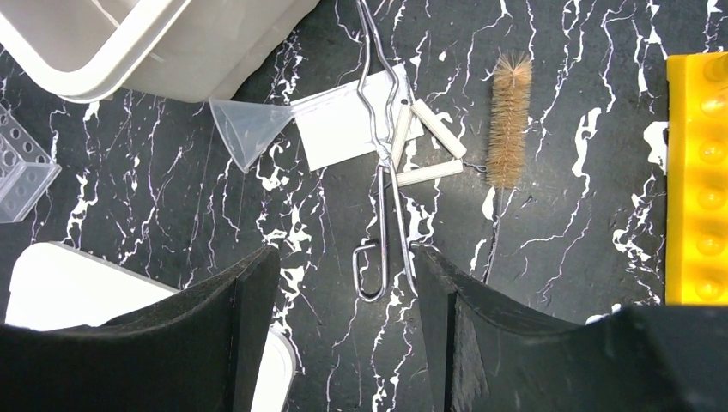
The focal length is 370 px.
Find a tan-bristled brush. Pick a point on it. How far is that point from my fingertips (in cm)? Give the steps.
Where the fingertips would meet: pixel (344, 254), depth ≈ 14.9 cm
Tan-bristled brush: pixel (512, 75), depth ≈ 26.4 cm
Forward = object depth − fingertip depth = 26.4 − 14.9 = 11.5 cm
Right of the fingertips ≈ 11.3 cm
Down from the fingertips ≈ -11.4 cm
Straight-line distance = √(forward² + right² + down²) = √(11.5² + 11.3² + (-11.4)²) = 19.7 cm
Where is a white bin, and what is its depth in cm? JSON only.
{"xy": [178, 49], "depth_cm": 21.5}
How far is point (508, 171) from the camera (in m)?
0.272
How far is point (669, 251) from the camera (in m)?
0.270
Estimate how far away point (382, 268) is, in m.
0.308
